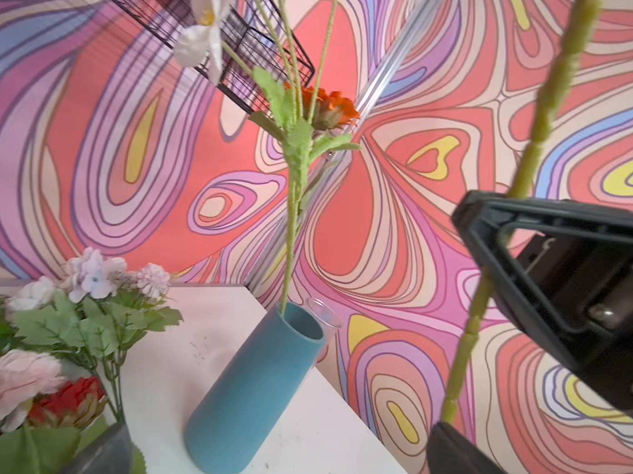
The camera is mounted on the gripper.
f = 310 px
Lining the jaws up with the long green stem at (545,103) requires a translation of 10.4 centimetres right and 8.8 centimetres up.
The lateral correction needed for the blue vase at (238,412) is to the left.
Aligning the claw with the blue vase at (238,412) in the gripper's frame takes 4.4 centimetres left and 21.0 centimetres down.
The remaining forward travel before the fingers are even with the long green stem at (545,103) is 6.9 centimetres.
